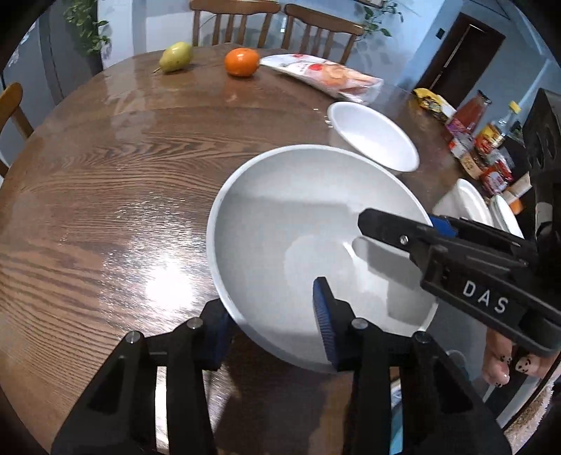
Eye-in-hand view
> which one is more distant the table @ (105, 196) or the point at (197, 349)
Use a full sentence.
As for the table @ (105, 196) and the point at (197, 349), the farther away is the table @ (105, 196).
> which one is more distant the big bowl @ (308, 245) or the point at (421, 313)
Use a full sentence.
As for the big bowl @ (308, 245) and the point at (421, 313), the farther away is the big bowl @ (308, 245).
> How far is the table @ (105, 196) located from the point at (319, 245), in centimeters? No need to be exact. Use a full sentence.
The Euclidean distance from the table @ (105, 196) to the point at (319, 245) measures 20cm.
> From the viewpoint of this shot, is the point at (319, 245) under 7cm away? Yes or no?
No
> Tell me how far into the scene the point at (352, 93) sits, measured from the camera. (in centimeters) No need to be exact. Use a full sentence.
Seen from the camera, the point at (352, 93) lies at a depth of 28cm.
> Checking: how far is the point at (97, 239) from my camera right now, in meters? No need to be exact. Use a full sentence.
The range from the camera to the point at (97, 239) is 0.13m.
